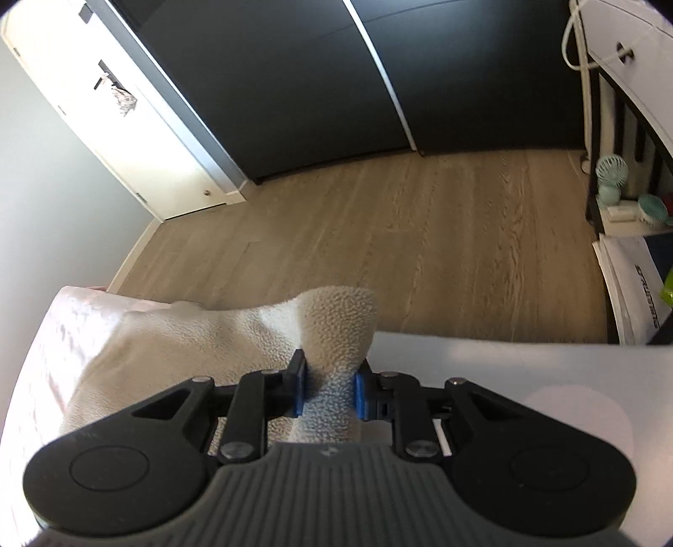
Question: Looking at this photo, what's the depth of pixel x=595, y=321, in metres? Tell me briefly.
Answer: In this image, the depth of pixel x=595, y=321 is roughly 0.51m.

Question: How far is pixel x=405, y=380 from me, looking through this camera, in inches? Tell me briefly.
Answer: Pixel x=405, y=380 is at a depth of 4in.

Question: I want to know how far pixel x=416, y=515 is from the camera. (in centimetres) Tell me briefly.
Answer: Looking through the camera, pixel x=416, y=515 is about 4cm away.

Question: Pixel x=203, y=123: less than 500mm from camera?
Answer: no

